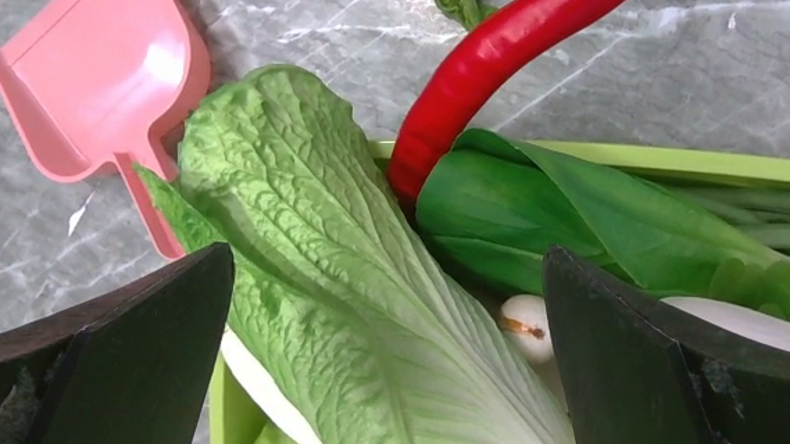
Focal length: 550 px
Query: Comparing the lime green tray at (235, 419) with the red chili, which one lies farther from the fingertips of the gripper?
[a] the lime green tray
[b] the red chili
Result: a
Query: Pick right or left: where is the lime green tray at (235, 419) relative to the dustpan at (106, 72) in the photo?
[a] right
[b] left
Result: a
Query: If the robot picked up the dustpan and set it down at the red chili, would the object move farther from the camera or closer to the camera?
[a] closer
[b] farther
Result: a
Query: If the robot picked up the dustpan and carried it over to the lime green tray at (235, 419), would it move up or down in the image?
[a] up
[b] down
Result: b
